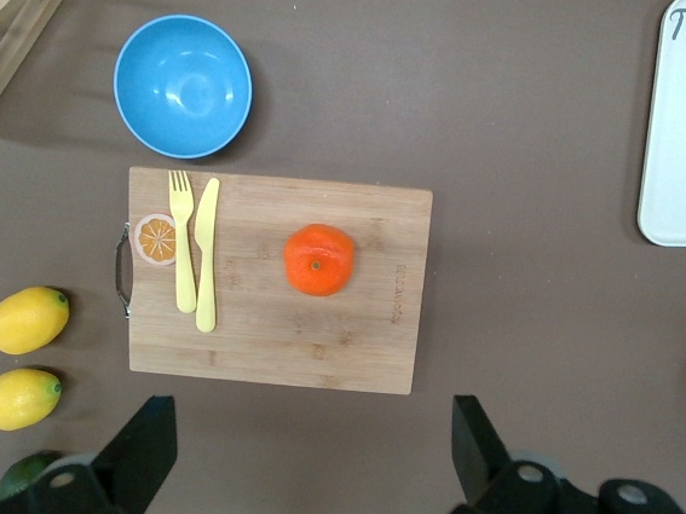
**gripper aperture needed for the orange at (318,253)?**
2.7 inches.

